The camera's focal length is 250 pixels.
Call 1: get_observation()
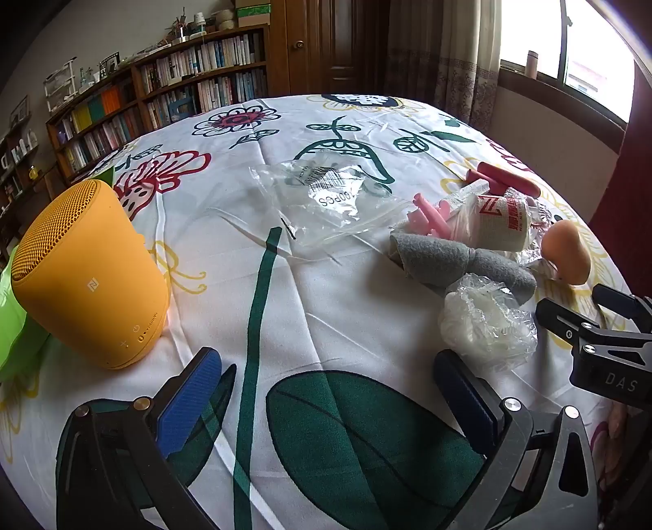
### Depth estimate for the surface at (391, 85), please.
It's 49.8 inches away.

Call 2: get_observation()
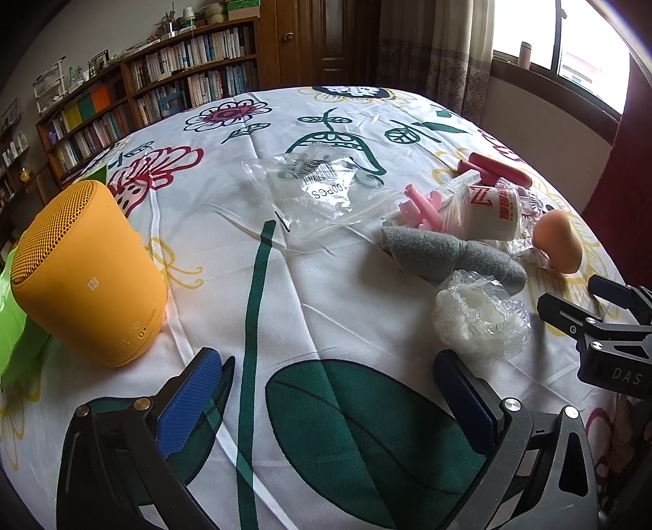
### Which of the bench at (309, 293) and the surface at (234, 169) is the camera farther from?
The farther one is the surface at (234, 169).

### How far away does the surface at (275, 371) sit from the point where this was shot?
Roughly 4.2 inches.

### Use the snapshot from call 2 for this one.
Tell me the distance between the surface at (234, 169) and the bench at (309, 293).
It comes to 6.0 inches.

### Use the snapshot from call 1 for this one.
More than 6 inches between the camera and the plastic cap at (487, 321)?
No

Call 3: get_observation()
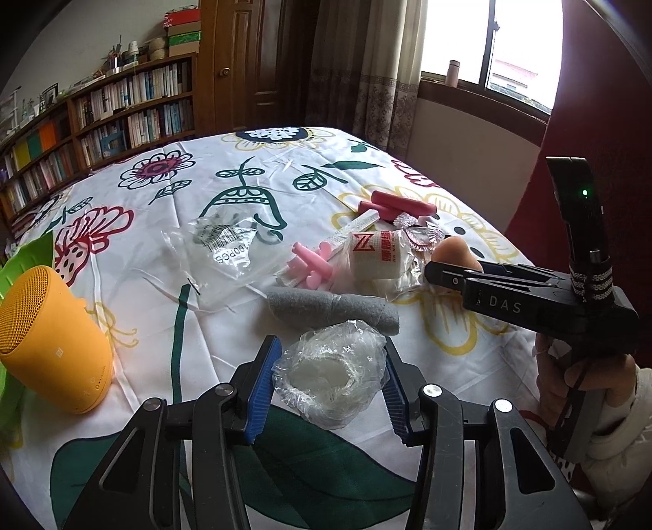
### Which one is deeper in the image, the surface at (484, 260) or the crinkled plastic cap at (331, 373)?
The surface at (484, 260), I'd say.

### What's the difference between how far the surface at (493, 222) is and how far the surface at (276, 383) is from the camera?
Roughly 34.1 inches.

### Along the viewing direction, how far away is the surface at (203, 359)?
Estimated at 5.5 inches.

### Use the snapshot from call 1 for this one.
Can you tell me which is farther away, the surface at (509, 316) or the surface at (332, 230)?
The surface at (332, 230) is further.

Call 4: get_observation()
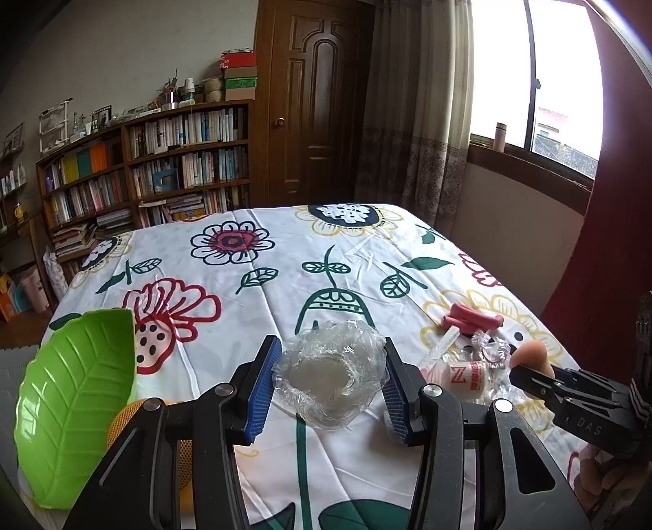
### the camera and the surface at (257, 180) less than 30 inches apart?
No

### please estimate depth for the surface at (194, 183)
Its depth is about 52.1 inches.

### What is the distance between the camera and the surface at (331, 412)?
About 3.6 inches.

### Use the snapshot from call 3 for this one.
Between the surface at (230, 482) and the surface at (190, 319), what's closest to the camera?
That's the surface at (230, 482).

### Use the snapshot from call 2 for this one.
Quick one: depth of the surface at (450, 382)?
The depth is 3.5 inches.

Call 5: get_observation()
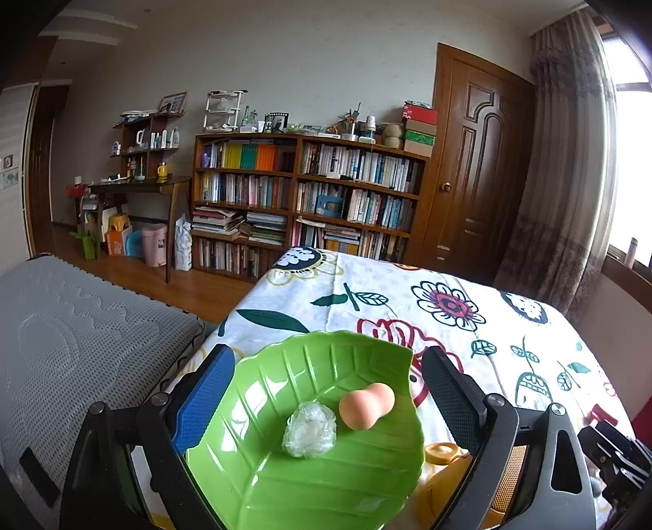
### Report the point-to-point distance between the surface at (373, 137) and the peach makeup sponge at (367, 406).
It's about 62.8 inches.

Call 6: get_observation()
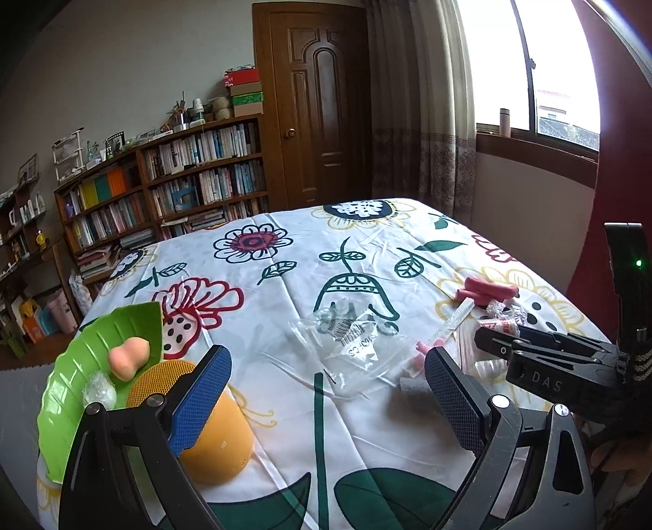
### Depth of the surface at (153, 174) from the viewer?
Roughly 48.1 inches from the viewpoint.

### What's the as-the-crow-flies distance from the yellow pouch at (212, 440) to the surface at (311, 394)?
About 4.3 inches apart.

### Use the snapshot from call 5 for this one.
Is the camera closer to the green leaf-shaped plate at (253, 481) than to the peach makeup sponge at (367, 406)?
Yes

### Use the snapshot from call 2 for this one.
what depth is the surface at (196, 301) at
5.0 inches from the camera.

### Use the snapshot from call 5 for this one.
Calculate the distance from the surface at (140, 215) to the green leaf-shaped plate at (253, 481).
Around 107.2 inches, point to point.

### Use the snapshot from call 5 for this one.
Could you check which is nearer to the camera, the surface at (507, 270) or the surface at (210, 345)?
The surface at (210, 345) is nearer.

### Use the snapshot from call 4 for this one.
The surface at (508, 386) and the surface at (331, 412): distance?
Best guess: 9.8 inches.

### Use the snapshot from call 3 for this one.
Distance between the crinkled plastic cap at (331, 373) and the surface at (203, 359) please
My estimate is 3.7 inches.

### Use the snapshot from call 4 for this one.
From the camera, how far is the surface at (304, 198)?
72.3 inches.

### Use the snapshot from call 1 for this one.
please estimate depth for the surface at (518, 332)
Approximately 3.4 inches.

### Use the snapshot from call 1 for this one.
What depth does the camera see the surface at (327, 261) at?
That's 5.7 inches.

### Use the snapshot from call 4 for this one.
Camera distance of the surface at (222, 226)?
Depth: 17.8 inches.

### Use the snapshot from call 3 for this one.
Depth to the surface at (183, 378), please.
5.1 inches from the camera.

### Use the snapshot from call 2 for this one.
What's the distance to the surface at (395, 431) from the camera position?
I'd say 3.5 inches.

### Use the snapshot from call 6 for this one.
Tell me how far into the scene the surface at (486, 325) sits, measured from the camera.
Roughly 7.1 inches.

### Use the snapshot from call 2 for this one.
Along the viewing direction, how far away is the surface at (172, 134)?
11.6 inches.

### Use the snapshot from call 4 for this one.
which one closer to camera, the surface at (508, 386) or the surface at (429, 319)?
Pretty sure it's the surface at (508, 386).

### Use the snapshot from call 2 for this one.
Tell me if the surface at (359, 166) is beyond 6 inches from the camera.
Yes

